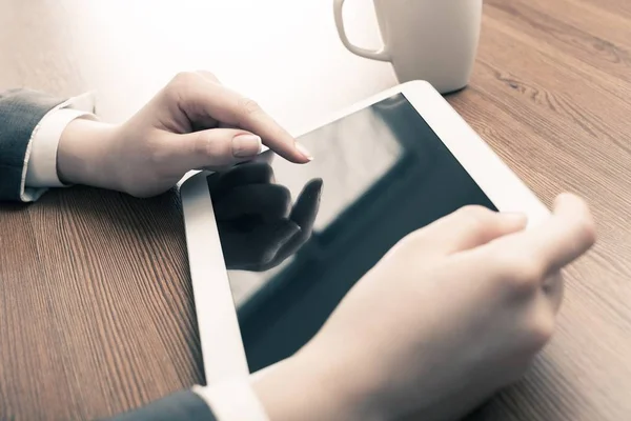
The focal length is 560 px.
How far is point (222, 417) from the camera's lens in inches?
10.7

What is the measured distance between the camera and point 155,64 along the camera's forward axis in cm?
69

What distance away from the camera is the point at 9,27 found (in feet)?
2.78

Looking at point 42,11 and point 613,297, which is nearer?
point 613,297

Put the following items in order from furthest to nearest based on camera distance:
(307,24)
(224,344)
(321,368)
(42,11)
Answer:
1. (42,11)
2. (307,24)
3. (224,344)
4. (321,368)

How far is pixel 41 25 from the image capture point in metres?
0.83

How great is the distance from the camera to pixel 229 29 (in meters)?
0.74

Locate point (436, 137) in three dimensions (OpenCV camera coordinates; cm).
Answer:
(9, -6, 43)

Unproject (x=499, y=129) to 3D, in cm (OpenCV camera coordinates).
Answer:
(16, -7, 49)

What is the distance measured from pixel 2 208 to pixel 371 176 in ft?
1.11

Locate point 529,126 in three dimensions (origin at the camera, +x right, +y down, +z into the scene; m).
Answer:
(0.19, -0.07, 0.49)

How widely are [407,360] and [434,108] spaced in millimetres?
245

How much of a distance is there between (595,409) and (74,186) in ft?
1.49

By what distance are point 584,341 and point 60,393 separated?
315 mm

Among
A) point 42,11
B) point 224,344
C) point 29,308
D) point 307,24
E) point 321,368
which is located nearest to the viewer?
point 321,368

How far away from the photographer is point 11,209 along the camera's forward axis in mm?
502

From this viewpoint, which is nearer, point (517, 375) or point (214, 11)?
point (517, 375)

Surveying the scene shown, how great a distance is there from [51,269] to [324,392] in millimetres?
264

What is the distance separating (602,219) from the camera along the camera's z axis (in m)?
0.39

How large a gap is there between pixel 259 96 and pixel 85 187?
0.20 metres

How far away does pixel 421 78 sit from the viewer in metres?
0.53

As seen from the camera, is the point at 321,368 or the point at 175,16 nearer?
the point at 321,368

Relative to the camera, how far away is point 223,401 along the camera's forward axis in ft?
0.92
